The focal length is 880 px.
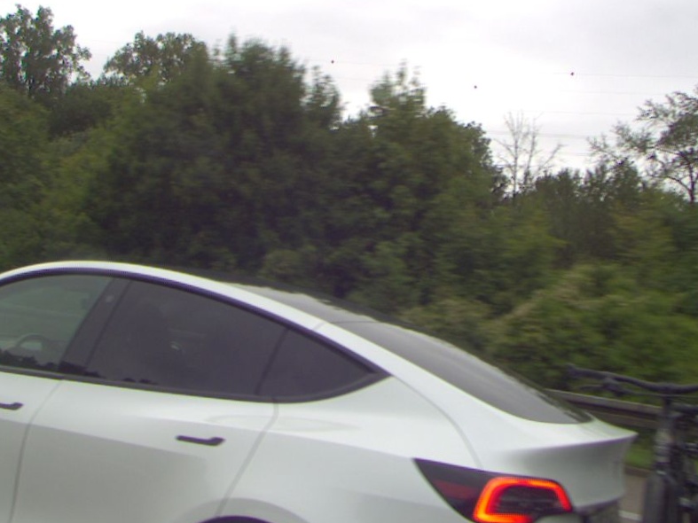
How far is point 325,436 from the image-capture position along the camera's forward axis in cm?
291

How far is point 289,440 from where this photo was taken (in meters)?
2.92

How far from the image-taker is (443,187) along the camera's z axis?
2140cm

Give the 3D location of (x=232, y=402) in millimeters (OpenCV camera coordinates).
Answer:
(-426, 497, 3163)

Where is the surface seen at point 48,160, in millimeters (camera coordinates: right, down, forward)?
(-9541, -3078, 27461)

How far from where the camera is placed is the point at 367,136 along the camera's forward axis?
21158 millimetres

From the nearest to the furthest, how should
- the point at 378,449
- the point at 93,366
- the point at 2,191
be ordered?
1. the point at 378,449
2. the point at 93,366
3. the point at 2,191

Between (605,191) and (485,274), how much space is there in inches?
1363

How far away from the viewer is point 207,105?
65.7 ft

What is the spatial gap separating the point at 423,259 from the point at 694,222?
6.32 metres

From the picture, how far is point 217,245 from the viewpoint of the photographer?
20.1m

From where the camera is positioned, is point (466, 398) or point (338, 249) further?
point (338, 249)

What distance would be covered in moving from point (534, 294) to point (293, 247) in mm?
6844

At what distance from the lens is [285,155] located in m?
19.7

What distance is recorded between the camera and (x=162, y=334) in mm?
3376

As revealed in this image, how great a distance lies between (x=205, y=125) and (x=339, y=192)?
346 centimetres

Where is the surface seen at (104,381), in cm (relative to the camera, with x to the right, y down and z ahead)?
(-96, 45, 337)

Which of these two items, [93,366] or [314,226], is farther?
[314,226]

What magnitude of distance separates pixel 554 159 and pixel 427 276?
131ft

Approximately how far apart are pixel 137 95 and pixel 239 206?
462 cm

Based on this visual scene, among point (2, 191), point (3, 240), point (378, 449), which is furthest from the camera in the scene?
point (2, 191)

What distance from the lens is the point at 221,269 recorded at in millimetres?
19670

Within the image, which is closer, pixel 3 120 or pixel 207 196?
pixel 207 196
